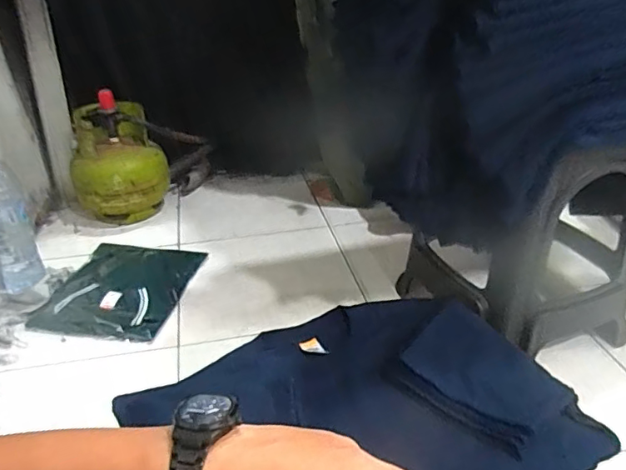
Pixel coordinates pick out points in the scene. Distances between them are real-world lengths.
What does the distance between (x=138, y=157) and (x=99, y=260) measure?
292mm

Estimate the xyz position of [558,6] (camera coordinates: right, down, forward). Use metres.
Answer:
(0.290, -0.269, 0.631)

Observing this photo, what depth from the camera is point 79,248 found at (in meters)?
1.360

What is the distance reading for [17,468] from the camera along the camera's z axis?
0.346 metres

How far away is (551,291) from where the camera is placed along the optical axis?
0.924 metres

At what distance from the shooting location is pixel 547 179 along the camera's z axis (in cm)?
76.7

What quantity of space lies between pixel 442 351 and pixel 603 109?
0.397 metres

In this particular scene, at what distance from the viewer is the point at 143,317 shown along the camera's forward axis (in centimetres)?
106.4

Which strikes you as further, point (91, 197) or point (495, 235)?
point (91, 197)

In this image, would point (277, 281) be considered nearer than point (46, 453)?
No

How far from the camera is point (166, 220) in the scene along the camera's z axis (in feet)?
4.739

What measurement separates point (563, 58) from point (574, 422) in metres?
0.458

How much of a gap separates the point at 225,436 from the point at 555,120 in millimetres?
595

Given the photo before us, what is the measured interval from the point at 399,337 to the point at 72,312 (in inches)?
26.65

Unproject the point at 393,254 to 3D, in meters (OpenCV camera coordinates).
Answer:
(0.196, 0.048, 1.310)

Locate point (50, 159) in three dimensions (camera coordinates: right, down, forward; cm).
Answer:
(-73.4, -21.0, 149.7)

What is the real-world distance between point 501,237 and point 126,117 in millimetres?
986

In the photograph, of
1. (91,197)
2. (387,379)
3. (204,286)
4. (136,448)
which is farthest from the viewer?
(91,197)

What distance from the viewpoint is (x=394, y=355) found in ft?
2.526

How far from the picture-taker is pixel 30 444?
0.364 metres

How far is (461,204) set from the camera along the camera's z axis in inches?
31.83

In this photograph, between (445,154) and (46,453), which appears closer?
(46,453)

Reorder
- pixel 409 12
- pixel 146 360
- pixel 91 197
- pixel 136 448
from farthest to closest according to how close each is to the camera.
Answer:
pixel 91 197, pixel 146 360, pixel 409 12, pixel 136 448
